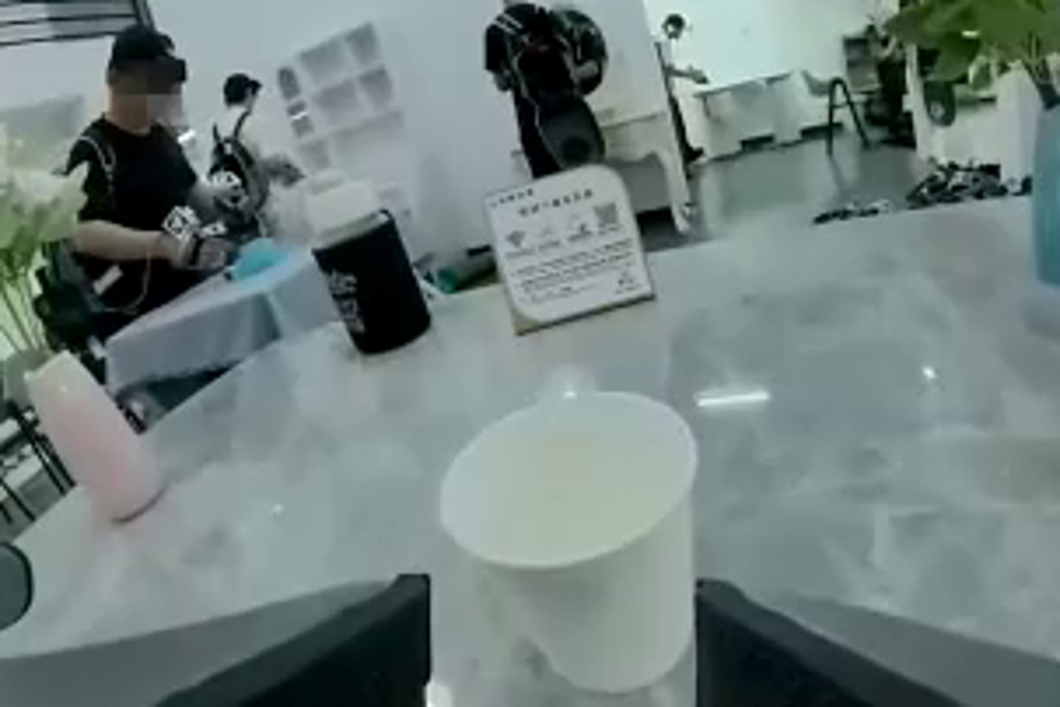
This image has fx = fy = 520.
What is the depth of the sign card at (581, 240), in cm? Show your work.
Actual size ≈ 11.5 cm
Edges: (500, 263), (635, 226)
Size in pixels = √((635 − 500)² + (263 − 226)²) = 140 px
Depth = focal length × actual size / size in pixels = 520 × 11.5 / 140 = 42.7 cm
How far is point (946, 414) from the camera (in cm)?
20.8
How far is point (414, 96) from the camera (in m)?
3.337
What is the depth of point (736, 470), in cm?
22.3
